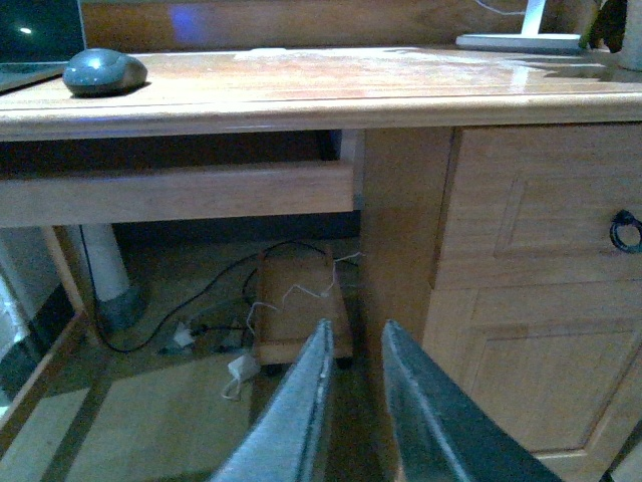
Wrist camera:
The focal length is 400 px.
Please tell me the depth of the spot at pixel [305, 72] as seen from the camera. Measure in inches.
It's 19 inches away.

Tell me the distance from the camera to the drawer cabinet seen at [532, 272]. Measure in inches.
Around 19 inches.

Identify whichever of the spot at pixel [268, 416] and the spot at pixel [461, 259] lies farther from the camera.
The spot at pixel [461, 259] is farther.

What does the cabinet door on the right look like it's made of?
It looks like it is made of light-coloured wood.

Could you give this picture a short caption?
A wooden desk with a dark rounded object on top and loose cables in the open space below.

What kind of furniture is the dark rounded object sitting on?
It is sitting on top of a wooden desk.

